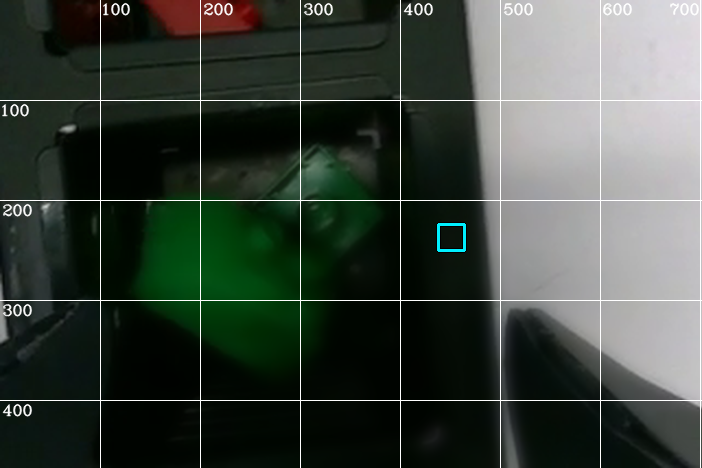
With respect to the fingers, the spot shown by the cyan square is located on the right.
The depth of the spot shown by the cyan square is 19 centimeters.
